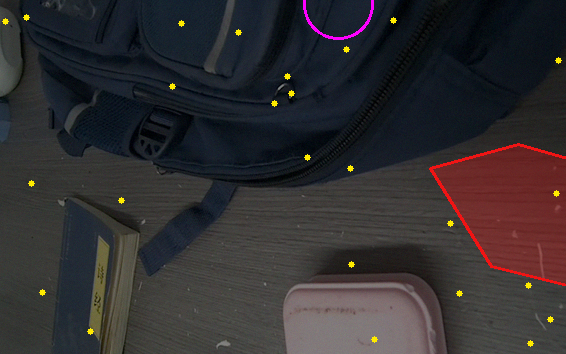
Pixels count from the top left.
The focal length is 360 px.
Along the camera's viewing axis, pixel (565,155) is 158 millimetres out.
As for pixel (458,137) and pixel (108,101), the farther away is pixel (108,101).
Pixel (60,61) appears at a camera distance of 317 millimetres.
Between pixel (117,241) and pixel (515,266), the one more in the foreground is pixel (515,266).
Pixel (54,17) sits 313 millimetres from the camera.
